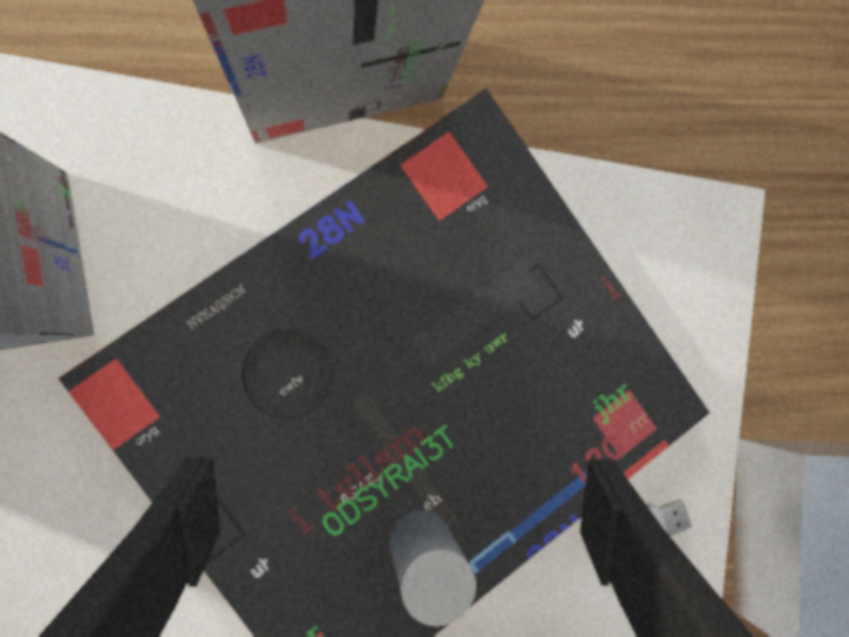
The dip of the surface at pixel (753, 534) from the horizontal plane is 90 deg.
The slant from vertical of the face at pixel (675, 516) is 89 deg.
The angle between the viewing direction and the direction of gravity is 8 deg.
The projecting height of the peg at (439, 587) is 4.7 cm.
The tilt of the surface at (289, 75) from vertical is 0 deg.
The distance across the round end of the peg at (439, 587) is 2.4 cm.
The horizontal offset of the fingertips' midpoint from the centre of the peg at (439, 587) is 4.8 cm.
